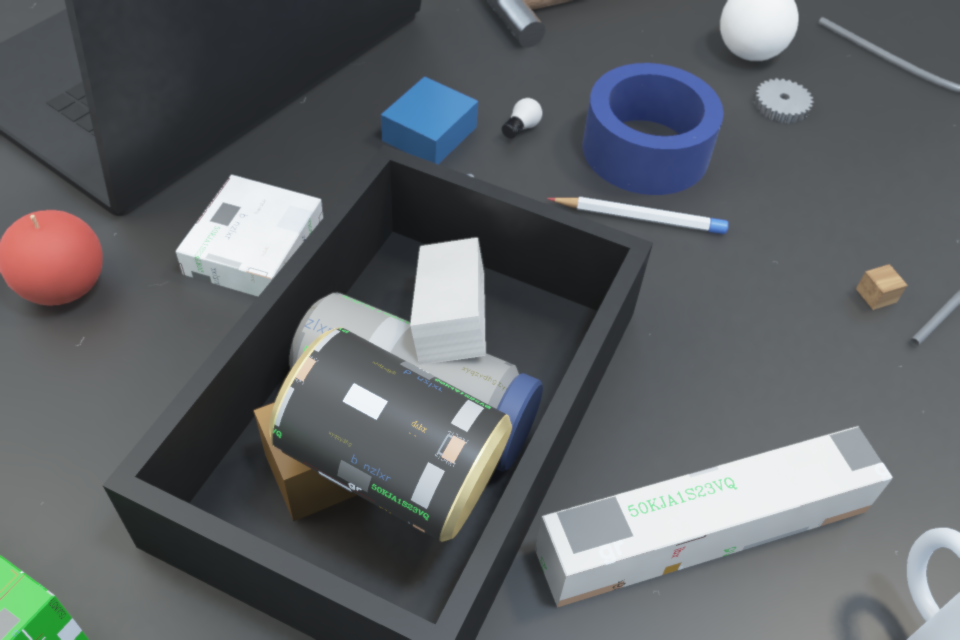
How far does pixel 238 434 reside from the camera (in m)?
0.598

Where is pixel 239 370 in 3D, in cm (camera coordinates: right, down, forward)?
(-14.3, 3.0, 56.6)

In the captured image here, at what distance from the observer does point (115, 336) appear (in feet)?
2.124

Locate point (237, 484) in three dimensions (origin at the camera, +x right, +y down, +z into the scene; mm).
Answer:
(-147, 100, 579)

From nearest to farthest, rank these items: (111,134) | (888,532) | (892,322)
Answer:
(888,532)
(111,134)
(892,322)

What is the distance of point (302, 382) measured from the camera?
0.479 meters

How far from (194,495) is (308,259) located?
0.522ft

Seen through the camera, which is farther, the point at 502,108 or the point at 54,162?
the point at 502,108

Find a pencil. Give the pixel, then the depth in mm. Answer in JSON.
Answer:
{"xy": [645, 214], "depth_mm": 731}

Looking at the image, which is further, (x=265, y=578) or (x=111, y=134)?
(x=111, y=134)

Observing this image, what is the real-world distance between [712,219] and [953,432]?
226 mm

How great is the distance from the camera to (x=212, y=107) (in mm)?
716

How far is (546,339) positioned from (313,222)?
19.3 centimetres

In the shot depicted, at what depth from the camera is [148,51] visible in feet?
2.032

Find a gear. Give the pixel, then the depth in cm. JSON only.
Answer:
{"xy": [783, 101], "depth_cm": 82.1}

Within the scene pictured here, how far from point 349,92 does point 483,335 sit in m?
0.343

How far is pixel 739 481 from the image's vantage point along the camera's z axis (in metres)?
0.549

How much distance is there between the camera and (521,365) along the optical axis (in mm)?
644

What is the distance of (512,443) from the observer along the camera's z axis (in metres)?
0.557
